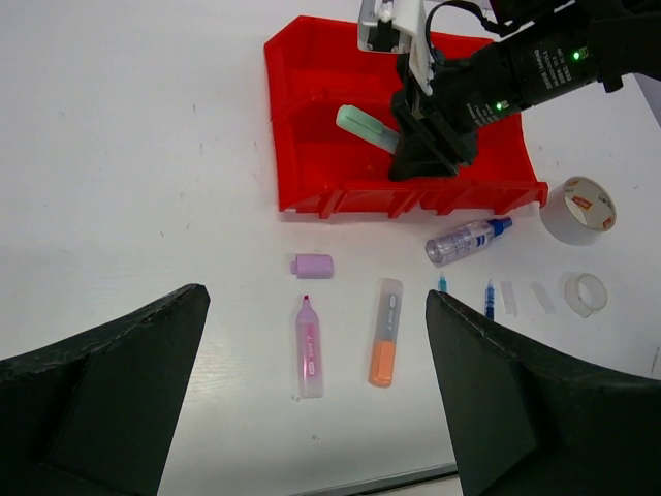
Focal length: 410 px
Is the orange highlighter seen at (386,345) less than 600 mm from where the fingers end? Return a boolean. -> true
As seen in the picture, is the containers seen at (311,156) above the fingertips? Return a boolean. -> True.
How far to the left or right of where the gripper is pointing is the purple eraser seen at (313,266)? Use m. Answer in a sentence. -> Taken left-right from the claw, the purple eraser seen at (313,266) is located 0.014 m to the left.
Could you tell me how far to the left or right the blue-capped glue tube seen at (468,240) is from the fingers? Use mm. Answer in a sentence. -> For the fingers to line up with the blue-capped glue tube seen at (468,240), the hand should shift 170 mm to the right.
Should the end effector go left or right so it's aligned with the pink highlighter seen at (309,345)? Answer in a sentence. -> The side of the gripper that the pink highlighter seen at (309,345) is on is the left.
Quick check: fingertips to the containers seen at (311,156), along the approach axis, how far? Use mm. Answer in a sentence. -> The containers seen at (311,156) lies ahead of the gripper tips, along the gripper axis, by 331 mm.
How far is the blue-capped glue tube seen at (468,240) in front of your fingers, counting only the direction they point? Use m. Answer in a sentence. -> The approach depth from the fingertips to the blue-capped glue tube seen at (468,240) is about 0.241 m.
